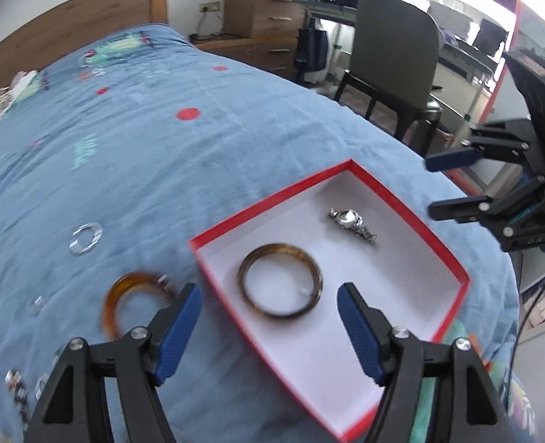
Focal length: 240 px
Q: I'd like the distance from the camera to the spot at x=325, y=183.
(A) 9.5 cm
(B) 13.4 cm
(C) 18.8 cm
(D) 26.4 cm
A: D
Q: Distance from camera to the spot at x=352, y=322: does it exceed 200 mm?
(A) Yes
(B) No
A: B
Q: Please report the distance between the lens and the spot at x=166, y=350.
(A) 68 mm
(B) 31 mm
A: A
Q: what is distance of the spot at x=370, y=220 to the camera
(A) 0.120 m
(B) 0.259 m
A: B
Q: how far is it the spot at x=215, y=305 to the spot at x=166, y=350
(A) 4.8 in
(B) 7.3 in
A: A
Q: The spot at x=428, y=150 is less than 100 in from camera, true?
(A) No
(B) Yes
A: B
